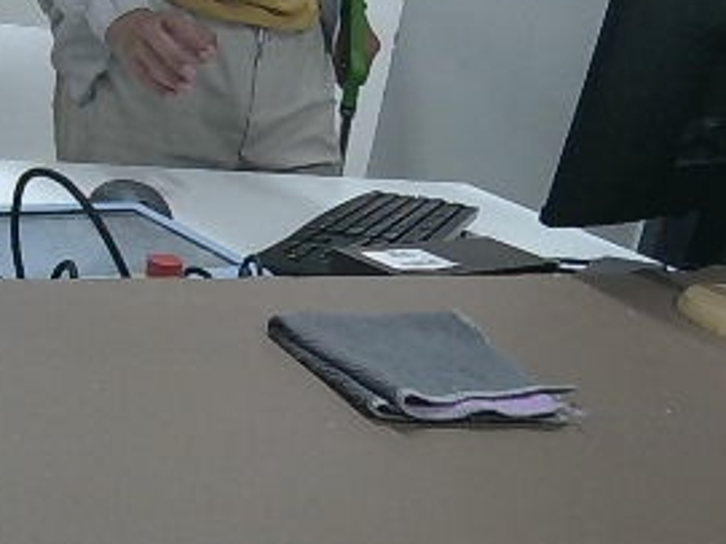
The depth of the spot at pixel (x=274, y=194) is 149.7 centimetres.
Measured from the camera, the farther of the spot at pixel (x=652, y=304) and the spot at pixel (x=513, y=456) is the spot at pixel (x=652, y=304).
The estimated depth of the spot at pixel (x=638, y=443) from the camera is 63.5 centimetres.
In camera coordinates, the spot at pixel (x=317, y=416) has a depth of 57.4 centimetres.
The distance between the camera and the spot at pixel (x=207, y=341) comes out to 63.8 centimetres.
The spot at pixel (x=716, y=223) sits 120.7 centimetres from the camera.
